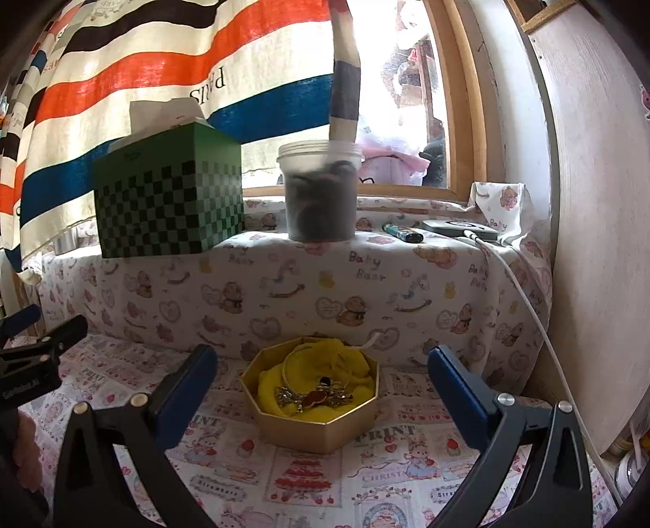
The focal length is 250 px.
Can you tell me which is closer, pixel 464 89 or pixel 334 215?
pixel 334 215

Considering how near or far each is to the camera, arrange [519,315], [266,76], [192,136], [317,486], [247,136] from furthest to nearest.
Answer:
[247,136]
[519,315]
[266,76]
[192,136]
[317,486]

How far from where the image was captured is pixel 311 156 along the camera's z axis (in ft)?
0.728

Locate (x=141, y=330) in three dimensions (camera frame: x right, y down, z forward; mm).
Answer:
(-264, 83, 283)

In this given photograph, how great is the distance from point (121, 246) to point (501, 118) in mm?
574

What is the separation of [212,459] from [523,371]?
1.249ft

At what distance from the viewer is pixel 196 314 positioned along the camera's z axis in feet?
0.887

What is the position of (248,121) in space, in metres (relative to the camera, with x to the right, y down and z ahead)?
(-0.098, -0.200, 0.272)

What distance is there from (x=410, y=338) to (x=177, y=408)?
24.8 centimetres

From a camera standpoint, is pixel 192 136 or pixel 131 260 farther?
pixel 131 260

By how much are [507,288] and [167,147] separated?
1.291ft

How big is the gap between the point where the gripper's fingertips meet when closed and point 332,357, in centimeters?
12.5

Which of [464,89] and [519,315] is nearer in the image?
[519,315]

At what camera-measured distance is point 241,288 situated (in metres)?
0.255

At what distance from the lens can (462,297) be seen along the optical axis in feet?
0.796

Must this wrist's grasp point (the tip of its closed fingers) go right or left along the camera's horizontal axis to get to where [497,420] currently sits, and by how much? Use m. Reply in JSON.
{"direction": "right", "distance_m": 0.052}

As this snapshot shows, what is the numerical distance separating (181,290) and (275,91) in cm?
26.2

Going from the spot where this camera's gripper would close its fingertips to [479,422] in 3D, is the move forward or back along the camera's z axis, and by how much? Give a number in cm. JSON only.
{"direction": "back", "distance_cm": 7.3}

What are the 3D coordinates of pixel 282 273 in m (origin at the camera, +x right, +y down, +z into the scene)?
(-0.042, -0.001, 0.248)

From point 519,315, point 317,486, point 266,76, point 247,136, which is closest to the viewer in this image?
point 317,486

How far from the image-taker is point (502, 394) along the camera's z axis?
6.1 cm

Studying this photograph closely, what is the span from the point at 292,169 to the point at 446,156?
29.7cm

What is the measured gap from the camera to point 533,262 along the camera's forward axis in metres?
0.210

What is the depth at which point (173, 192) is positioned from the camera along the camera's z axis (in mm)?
202

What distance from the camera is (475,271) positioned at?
0.767 ft

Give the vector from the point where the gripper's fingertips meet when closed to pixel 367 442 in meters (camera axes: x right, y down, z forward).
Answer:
(0.035, 0.102, 0.039)

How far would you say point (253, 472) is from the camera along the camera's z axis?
5.42 inches
